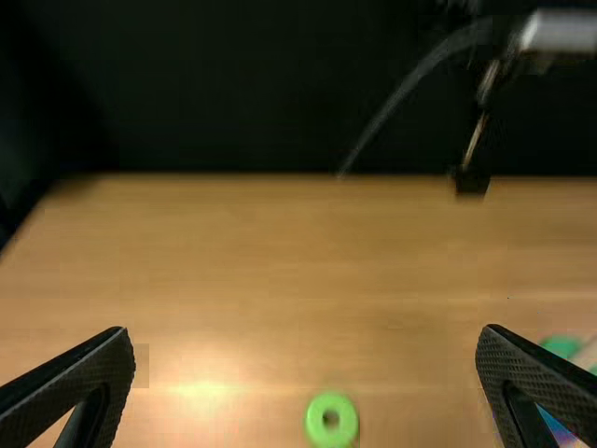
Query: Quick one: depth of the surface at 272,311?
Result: approximately 43.5 cm
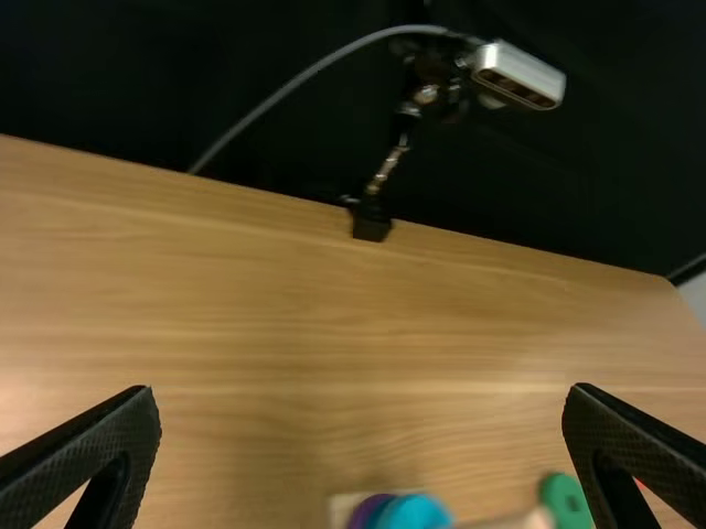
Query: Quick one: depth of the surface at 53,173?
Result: approximately 40.7 cm
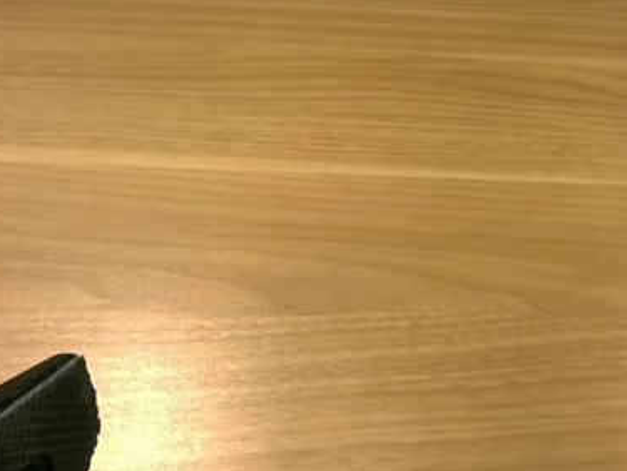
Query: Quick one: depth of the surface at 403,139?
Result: approximately 32.7 cm
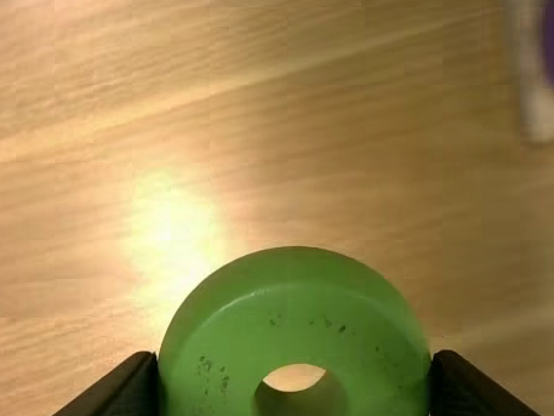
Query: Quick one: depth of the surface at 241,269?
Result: approximately 8.7 cm
